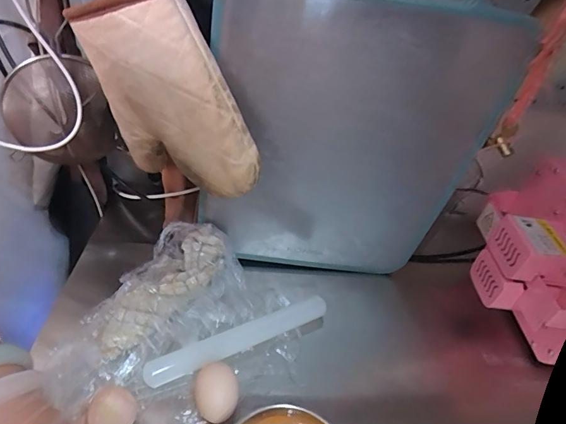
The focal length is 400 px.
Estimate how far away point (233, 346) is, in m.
0.430
